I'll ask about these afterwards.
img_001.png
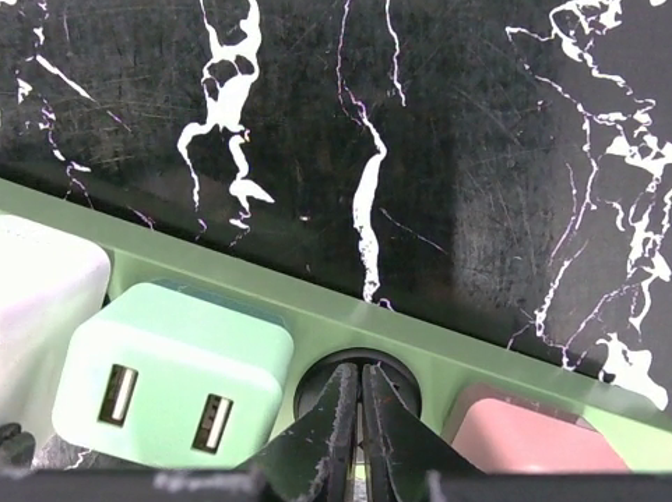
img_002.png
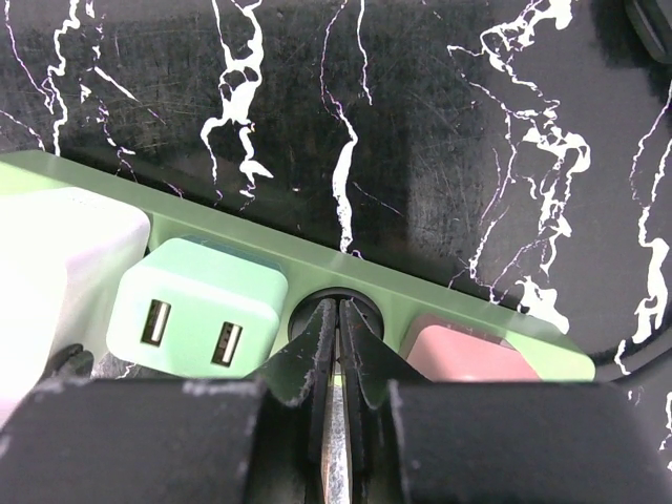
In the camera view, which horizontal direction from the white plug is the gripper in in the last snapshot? right
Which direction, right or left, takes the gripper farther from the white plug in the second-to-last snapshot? right
